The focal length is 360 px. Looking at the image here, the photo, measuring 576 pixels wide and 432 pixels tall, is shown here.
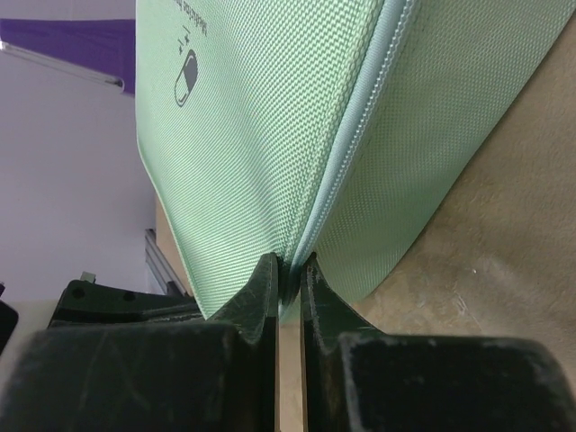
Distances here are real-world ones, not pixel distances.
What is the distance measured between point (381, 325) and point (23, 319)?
226mm

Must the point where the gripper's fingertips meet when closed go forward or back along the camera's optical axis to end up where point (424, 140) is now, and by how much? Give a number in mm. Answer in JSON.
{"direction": "back", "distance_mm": 19}

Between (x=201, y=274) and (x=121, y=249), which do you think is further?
(x=121, y=249)

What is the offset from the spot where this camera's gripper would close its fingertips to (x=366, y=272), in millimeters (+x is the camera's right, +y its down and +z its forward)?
(39, 9, 38)

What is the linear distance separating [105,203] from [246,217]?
0.640 meters

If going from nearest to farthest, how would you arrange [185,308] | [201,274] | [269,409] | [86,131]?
1. [269,409]
2. [201,274]
3. [185,308]
4. [86,131]

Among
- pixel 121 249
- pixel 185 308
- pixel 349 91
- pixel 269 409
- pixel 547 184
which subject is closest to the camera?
pixel 269 409

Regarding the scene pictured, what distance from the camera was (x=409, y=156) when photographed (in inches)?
5.23

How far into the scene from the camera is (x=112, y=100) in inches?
24.67

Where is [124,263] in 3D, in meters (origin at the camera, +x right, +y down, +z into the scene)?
(-0.363, 0.088, 0.749)

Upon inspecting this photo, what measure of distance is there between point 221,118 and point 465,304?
0.465ft

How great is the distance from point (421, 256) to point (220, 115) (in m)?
0.122

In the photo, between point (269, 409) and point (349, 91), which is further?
point (349, 91)

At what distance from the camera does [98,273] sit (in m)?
0.726

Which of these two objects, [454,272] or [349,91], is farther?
[454,272]

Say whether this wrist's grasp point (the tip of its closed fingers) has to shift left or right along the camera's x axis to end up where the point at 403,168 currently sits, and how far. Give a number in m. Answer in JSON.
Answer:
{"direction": "right", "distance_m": 0.043}

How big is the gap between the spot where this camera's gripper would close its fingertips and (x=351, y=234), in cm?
2.8

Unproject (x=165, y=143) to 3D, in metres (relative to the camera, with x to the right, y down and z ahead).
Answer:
(-0.082, -0.049, 0.221)

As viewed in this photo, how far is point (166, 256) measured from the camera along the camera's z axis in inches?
25.35

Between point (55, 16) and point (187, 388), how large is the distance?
2.376 ft

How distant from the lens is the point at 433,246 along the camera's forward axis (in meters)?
0.179

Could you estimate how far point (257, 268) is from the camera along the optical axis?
0.404 ft

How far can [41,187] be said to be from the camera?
2.025ft

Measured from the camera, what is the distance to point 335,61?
0.318 ft

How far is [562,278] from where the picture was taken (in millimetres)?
132

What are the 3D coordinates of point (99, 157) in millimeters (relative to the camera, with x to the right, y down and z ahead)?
(-361, -119, 647)

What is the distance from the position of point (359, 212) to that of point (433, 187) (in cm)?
3.9
